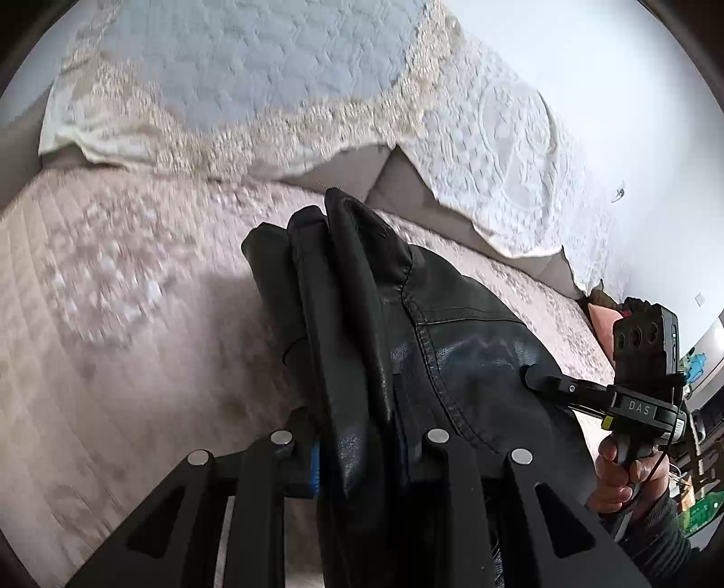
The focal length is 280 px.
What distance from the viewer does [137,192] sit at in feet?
0.798

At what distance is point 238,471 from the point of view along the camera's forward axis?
6.5cm

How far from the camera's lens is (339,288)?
0.123 meters

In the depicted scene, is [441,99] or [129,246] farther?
[441,99]

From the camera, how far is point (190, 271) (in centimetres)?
21.3

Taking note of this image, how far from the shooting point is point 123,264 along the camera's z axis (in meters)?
0.177

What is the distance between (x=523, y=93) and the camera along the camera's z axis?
0.438m

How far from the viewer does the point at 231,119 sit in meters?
0.310

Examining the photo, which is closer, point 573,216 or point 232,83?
point 232,83

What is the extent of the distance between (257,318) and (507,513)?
215mm

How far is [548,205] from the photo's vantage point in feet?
2.040

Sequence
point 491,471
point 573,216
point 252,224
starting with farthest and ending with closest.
point 573,216
point 252,224
point 491,471

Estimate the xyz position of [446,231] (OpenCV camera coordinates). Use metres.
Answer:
(0.198, -0.167, 0.589)

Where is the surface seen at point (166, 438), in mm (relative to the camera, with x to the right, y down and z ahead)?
(-120, 83, 126)

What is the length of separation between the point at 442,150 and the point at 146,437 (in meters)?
0.589

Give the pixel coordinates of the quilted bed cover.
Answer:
[113, 317]

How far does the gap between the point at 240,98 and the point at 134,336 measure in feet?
1.176

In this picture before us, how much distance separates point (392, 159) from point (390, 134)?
0.068 meters

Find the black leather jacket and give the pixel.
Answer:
(457, 344)
